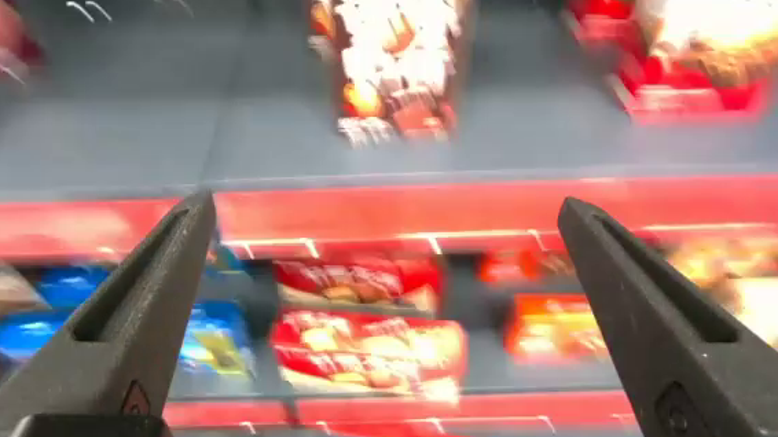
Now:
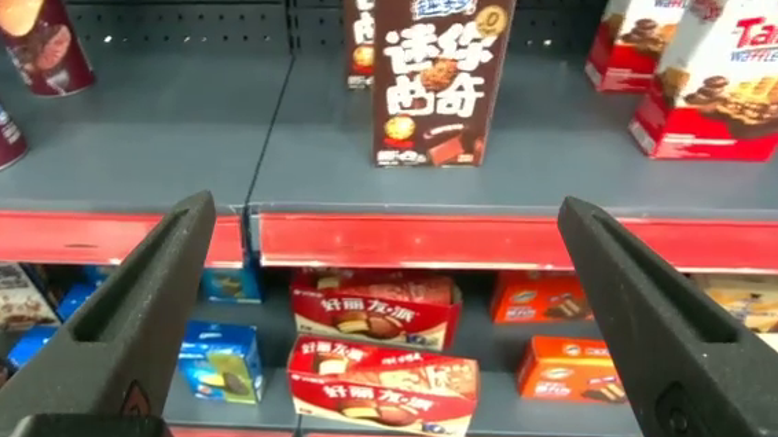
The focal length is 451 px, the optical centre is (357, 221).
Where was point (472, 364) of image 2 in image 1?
[454, 326]
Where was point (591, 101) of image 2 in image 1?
[569, 52]
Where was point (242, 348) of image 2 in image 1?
[227, 323]
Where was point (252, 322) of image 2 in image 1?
[234, 295]
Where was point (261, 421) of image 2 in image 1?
[251, 390]
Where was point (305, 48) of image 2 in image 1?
[265, 7]
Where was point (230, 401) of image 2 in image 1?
[218, 373]
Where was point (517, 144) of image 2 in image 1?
[489, 103]
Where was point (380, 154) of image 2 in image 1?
[339, 121]
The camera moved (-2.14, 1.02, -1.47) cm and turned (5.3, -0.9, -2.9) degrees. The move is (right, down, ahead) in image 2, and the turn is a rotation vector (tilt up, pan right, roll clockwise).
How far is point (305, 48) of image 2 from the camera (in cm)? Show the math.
In image 1: (265, 7)
Lens distortion: small
Corrected for the turn = (265, 7) rotated by (-5.3, 0.9, 2.9) degrees = (285, 53)
Parallax in x = 285 - 305 = -20 px
Pixels from centre = 285 - 357 = -72 px
Depth = (focal length · move right - pixels from centre · move ahead) / parallax = (451 · (-2.14) - (-72) · (-1.47)) / (-20) = (-965.14 - 105.84) / (-20) = -1070.98 / (-20) = 53.5 cm
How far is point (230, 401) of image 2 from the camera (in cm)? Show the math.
In image 1: (218, 373)
Lens distortion: small
Corrected for the turn = (218, 373) rotated by (-5.3, 0.9, 2.9) degrees = (212, 413)
Parallax in x = 212 - 230 = -18 px
Pixels from centre = 212 - 357 = -145 px
Depth = (focal length · move right - pixels from centre · move ahead) / parallax = (451 · (-2.14) - (-145) · (-1.47)) / (-18) = (-965.14 - 213.15) / (-18) = -1178.29 / (-18) = 65.5 cm
